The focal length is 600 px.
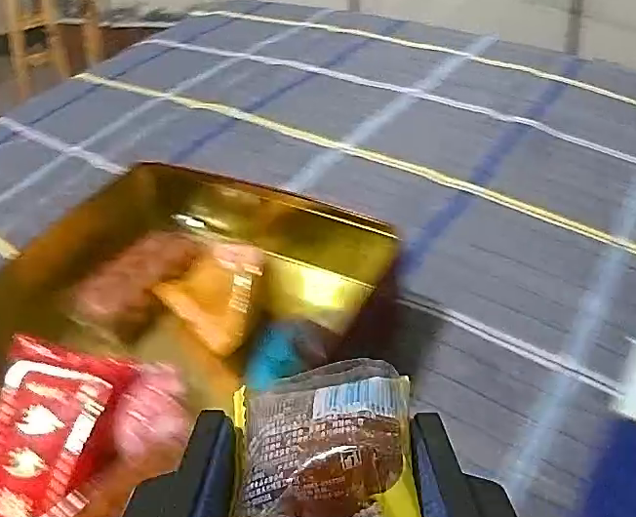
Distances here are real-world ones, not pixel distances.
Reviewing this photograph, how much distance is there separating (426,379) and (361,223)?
8.1cm

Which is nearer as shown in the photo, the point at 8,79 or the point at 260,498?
the point at 260,498

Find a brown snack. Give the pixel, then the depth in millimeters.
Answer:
(326, 451), 105 millimeters

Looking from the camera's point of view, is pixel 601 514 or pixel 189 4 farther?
pixel 189 4

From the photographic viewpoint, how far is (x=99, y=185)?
432 millimetres

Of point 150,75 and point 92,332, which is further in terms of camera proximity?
point 150,75

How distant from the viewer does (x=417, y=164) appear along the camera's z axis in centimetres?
41.3

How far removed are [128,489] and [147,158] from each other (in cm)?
30.4

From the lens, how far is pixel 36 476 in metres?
0.214

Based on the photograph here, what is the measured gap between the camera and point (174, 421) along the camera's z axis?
0.235 m

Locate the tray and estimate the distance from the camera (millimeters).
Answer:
(217, 207), 343 millimeters

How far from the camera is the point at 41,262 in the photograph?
0.998 ft

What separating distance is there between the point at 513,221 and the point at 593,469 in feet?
0.587

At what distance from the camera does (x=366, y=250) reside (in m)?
0.299

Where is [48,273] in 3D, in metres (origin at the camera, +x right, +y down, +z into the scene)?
(-0.149, 0.008, 0.310)

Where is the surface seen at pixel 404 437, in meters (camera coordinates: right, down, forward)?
(0.017, 0.034, 0.111)

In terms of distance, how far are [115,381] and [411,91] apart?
368mm

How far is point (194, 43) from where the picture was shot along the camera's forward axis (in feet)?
2.159

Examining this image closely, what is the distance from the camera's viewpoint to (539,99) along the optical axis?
482mm
